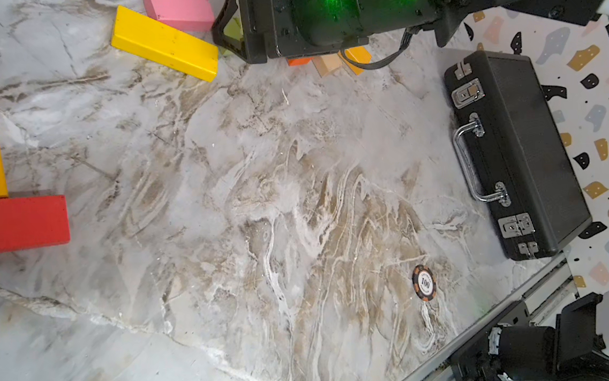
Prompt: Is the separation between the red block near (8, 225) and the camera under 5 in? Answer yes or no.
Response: No

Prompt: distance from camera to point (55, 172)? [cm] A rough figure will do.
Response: 24 cm

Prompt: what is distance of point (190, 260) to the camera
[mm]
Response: 281 mm

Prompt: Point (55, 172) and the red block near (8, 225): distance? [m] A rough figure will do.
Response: 0.05 m

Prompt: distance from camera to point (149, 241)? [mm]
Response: 265 mm

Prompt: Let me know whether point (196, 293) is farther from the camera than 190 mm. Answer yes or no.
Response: Yes

